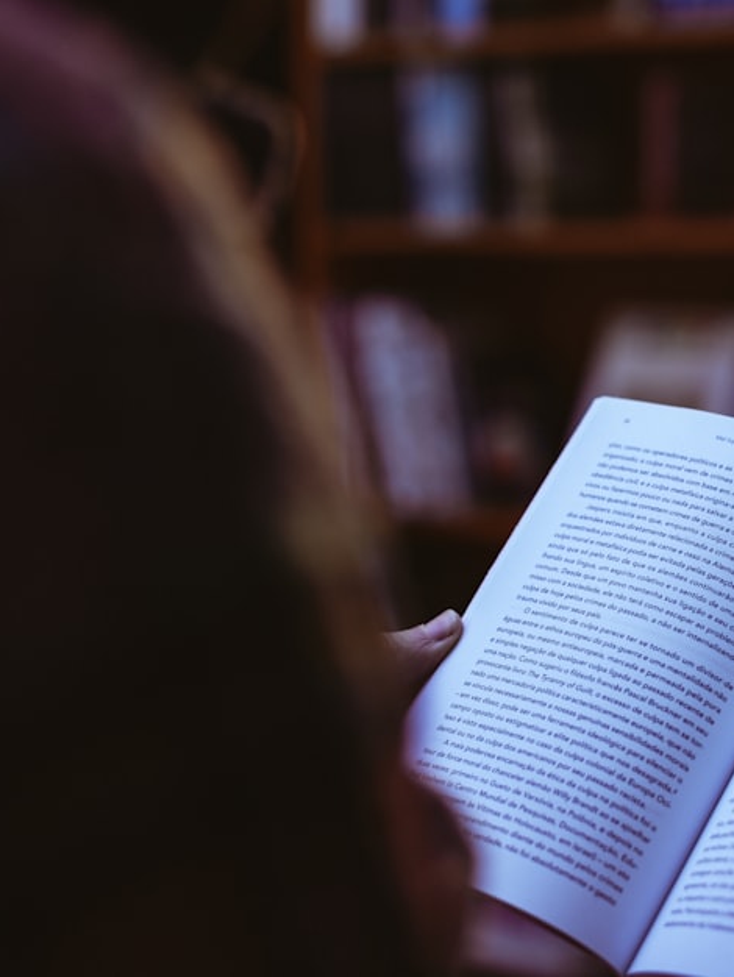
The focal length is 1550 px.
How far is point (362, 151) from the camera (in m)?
2.74
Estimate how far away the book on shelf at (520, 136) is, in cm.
262.9
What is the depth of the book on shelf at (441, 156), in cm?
266.8
